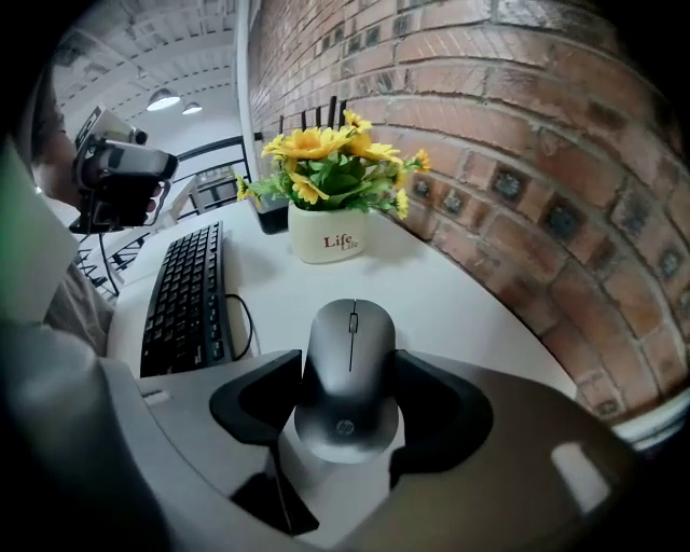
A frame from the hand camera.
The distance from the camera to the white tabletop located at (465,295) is 20.0 centimeters.
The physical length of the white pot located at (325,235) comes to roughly 11.0 centimeters.
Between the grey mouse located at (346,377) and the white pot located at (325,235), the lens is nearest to the grey mouse.
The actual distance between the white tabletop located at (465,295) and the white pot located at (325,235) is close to 21.4 centimeters.
